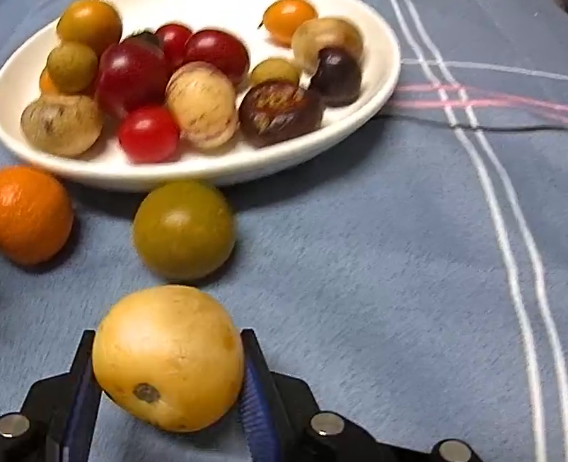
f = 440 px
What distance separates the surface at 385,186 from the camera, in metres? Approximately 0.202 meters.
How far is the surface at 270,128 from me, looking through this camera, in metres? Looks like 0.199 meters.
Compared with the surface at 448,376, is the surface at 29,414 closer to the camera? yes
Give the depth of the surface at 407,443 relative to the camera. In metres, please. Roughly 0.128 meters from the viewpoint.
